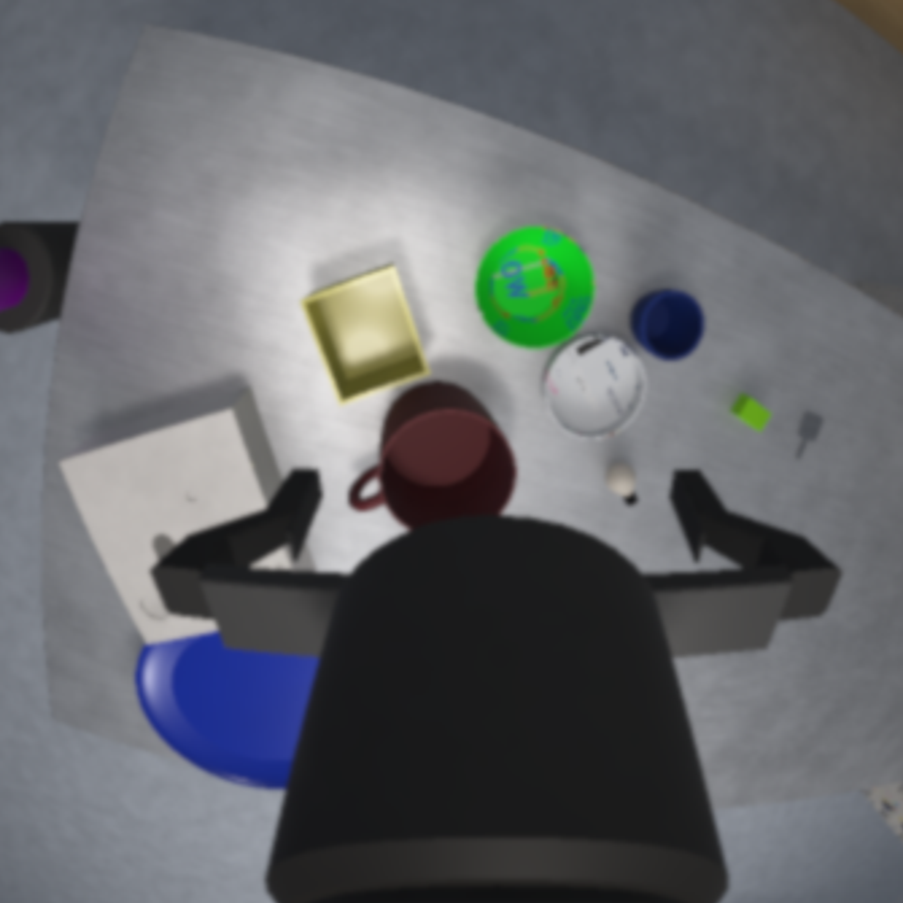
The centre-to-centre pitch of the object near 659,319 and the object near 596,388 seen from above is 7.4 centimetres.
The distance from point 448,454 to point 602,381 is 13.7 centimetres.
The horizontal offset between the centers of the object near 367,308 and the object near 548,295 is 12.3 centimetres.
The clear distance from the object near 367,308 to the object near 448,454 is 1.7 centimetres.
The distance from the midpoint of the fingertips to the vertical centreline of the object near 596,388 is 14.4 centimetres.
